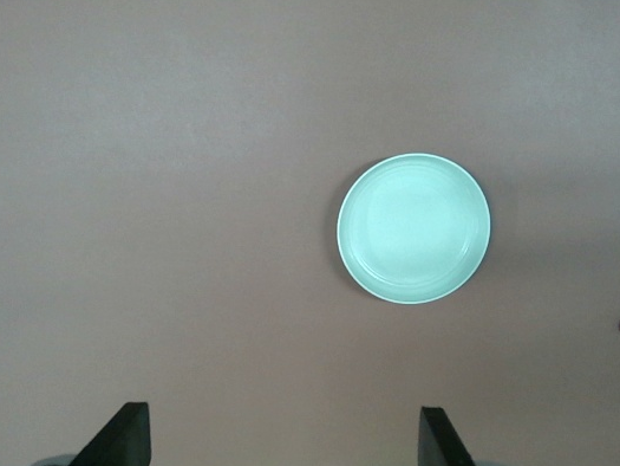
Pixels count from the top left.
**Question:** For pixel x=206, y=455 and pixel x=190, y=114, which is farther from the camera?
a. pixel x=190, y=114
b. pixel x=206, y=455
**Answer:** b

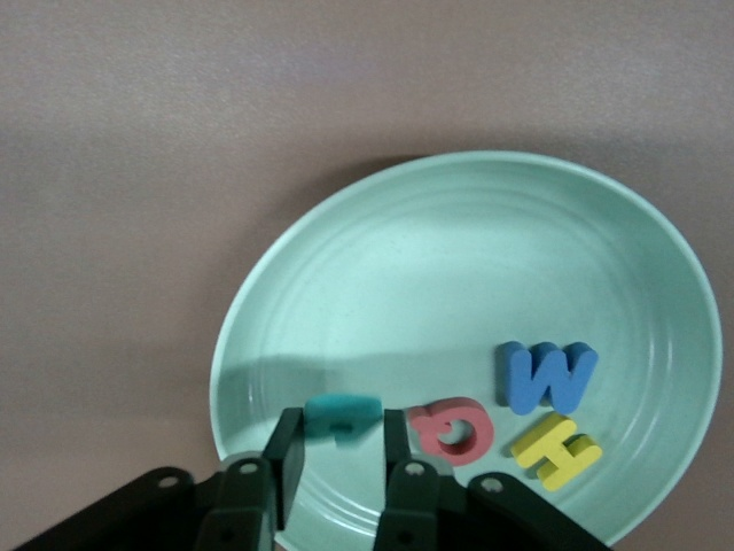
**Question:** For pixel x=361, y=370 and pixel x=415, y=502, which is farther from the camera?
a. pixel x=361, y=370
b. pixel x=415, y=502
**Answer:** a

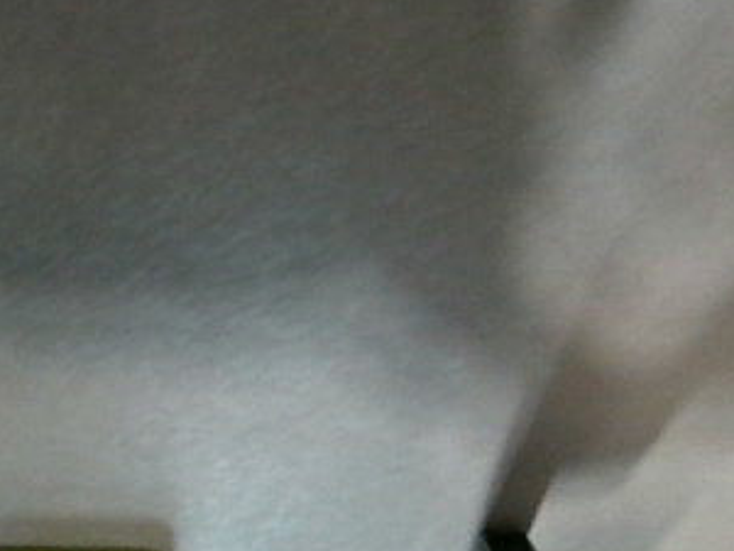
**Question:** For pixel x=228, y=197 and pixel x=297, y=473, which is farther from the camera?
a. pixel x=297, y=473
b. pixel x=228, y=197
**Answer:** a

